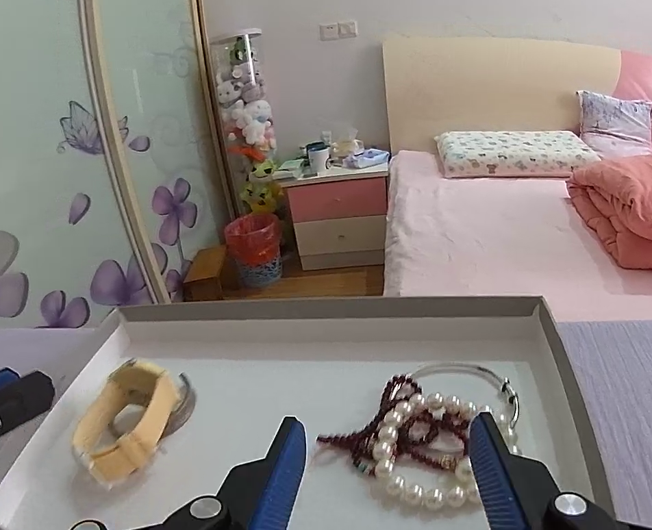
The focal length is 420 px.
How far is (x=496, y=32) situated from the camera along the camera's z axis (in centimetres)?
167.8

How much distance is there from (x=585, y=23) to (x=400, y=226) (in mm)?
1524

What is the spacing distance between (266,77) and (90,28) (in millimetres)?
1003

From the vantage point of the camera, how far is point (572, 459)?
155 millimetres

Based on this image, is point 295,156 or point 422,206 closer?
point 422,206

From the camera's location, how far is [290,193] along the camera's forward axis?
185.6 cm

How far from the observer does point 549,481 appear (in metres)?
0.073

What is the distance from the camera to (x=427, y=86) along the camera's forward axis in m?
1.801

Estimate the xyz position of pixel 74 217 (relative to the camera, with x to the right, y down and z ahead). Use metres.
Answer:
(-0.797, -0.172, 1.163)

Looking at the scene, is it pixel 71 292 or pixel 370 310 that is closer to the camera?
pixel 370 310

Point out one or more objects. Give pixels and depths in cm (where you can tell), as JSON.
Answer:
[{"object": "silver bangle", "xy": [472, 374]}, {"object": "pearl bracelet", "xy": [424, 484]}, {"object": "yellow watch", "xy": [133, 422]}, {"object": "shallow white tray", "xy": [321, 313], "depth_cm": 28.1}]

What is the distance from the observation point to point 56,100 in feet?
3.448

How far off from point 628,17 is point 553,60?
1.814 feet

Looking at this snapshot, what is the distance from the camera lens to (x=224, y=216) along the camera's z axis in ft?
7.217

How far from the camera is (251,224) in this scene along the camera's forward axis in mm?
1999

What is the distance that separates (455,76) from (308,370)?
1862 mm

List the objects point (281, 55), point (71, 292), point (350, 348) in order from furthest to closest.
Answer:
1. point (281, 55)
2. point (71, 292)
3. point (350, 348)

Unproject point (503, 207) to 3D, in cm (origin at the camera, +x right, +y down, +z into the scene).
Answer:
(55.7, -19.6, 125.4)
